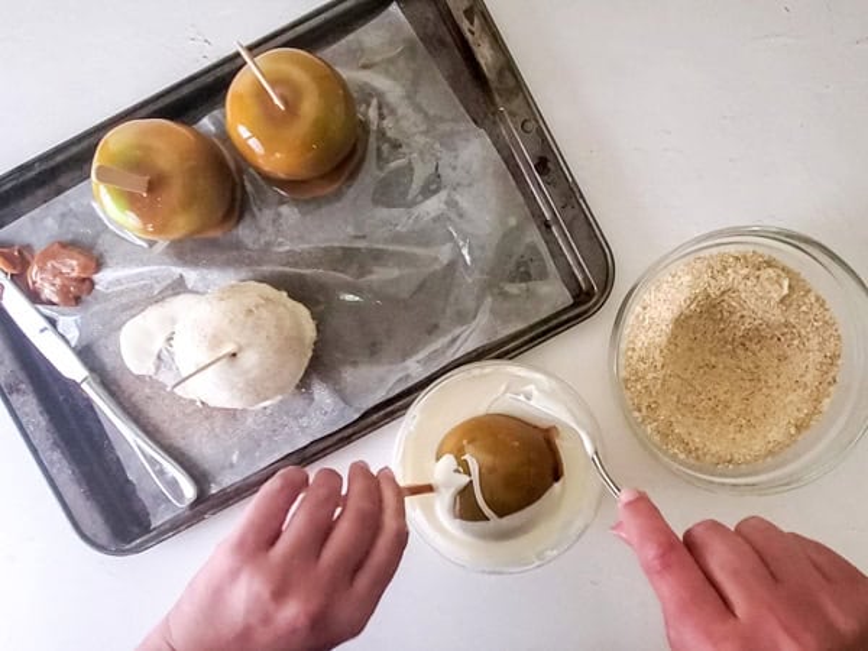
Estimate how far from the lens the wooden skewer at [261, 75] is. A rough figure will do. Approximately 77 centimeters
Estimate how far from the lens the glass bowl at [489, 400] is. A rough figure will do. Approximately 82 centimeters
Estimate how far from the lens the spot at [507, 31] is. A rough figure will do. Approximately 84 centimeters
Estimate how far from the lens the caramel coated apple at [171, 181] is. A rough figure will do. Approximately 80 centimeters
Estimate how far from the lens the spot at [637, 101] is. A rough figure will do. Approximately 83 centimeters
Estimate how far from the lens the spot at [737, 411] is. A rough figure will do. Approximately 80 centimeters
